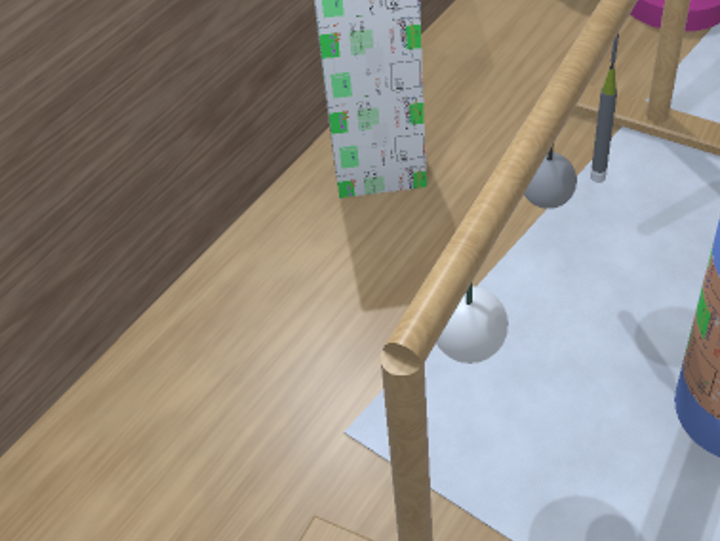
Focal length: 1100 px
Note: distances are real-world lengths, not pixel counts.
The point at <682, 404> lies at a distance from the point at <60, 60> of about fifty-five centimetres.
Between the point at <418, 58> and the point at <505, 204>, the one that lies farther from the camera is the point at <418, 58>.
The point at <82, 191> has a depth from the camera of ninety-nine centimetres.
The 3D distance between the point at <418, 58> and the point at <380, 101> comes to five centimetres.
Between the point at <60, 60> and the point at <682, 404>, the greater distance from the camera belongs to the point at <60, 60>.
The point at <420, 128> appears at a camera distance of eighty-four centimetres.
